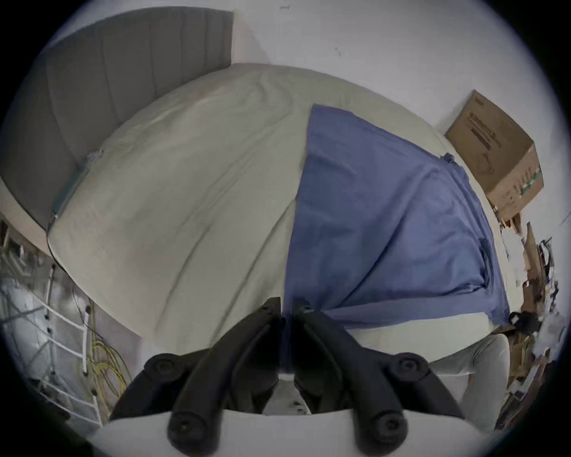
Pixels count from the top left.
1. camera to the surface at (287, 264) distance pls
It's 15.6 centimetres away.
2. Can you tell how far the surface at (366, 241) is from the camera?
I'd estimate 18.0 centimetres.
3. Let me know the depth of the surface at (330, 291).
14.9 centimetres.
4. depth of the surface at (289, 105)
Depth: 30.9 centimetres.
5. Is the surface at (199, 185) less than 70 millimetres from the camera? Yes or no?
No.
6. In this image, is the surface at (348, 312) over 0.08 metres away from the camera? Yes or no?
Yes.
